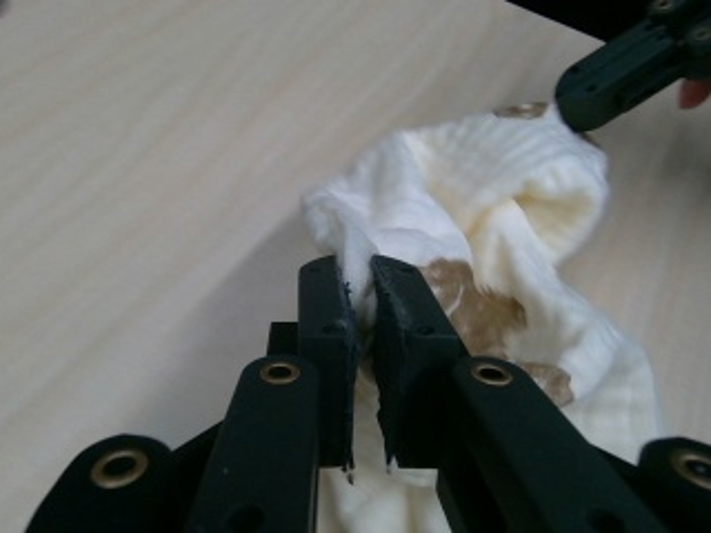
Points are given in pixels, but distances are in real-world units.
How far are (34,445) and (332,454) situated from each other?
0.132 meters

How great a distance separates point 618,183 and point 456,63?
0.395ft

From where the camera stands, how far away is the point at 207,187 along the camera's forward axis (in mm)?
224

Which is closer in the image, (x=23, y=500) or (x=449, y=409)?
(x=449, y=409)

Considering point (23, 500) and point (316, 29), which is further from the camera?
point (316, 29)

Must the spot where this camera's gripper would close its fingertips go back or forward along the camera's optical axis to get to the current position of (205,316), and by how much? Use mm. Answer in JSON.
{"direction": "forward", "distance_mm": 76}

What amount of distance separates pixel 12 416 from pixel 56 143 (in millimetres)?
135

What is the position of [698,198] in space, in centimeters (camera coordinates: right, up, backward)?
(18.3, 3.6, -27.4)

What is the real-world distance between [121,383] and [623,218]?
0.247 metres

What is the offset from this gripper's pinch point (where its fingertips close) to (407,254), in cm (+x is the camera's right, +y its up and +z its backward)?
(1.5, 1.0, -3.1)

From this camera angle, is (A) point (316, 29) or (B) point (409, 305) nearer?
(B) point (409, 305)

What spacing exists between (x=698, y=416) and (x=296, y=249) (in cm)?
17.6

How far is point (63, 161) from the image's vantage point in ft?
0.715

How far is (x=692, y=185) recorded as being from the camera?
0.915 ft

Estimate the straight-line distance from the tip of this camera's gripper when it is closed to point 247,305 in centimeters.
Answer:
9.3

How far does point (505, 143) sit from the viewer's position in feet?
0.639

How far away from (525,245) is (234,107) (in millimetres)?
170

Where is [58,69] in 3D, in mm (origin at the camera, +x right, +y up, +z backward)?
(-165, 110, -251)

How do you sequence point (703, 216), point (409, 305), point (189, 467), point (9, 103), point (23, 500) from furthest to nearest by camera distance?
point (703, 216) → point (9, 103) → point (23, 500) → point (409, 305) → point (189, 467)

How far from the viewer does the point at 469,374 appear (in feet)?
0.241

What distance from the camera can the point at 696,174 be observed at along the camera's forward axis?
0.285 meters

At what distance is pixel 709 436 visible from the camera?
0.199 meters

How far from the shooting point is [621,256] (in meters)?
0.242

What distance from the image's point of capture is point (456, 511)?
0.233 feet

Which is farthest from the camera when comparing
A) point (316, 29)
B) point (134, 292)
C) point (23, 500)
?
point (316, 29)

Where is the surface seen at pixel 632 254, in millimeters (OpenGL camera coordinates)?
(133, 6, -244)

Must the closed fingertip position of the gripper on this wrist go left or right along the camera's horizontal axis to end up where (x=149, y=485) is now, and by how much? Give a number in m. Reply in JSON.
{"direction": "left", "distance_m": 0.024}
